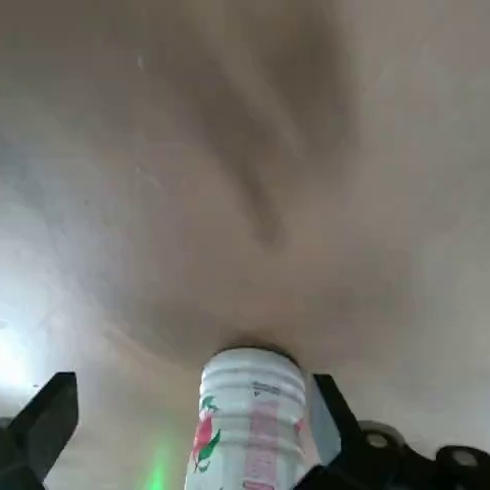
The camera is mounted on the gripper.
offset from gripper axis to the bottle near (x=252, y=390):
right: 2.7 centimetres / down: 3.6 centimetres
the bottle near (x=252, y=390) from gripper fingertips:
7.6 centimetres
